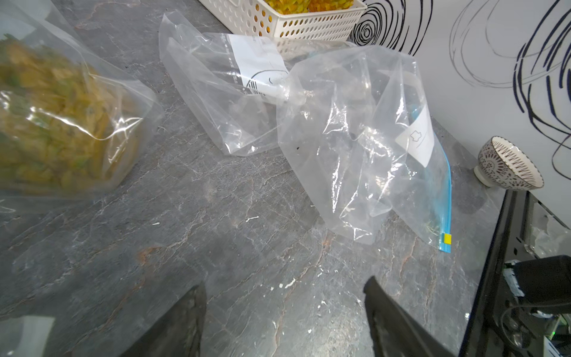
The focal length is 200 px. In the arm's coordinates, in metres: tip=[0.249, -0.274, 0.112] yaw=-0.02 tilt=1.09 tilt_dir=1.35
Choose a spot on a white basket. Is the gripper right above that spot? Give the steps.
White basket: at (248, 17)
Spot straight below the gripper: (242, 306)
Gap right in the picture ≈ -0.043 m, ignoring height (the point only appears right of the landing spot because of the viewpoint)
Gap up in the picture ≈ 0.388 m
Picture right, in the arm's axes = (cos(yaw), sin(yaw)) = (cos(-0.02), sin(-0.02)) = (1.000, -0.020)
Picture up, in the arm's axes = (-sin(yaw), cos(yaw)) = (0.020, 1.000)
Move = gap right * picture right + gap up * picture up = -0.043 * (1.000, -0.020) + 0.388 * (0.020, 1.000) = (-0.035, 0.389) m
Goal = tip + move = (0.249, -0.274) + (-0.035, 0.389) = (0.214, 0.115) m
Distance to move = sqrt((-0.035)^2 + 0.389^2) = 0.391 m
Lined up (within 0.02 m)? 0.391 >= 0.02, so no
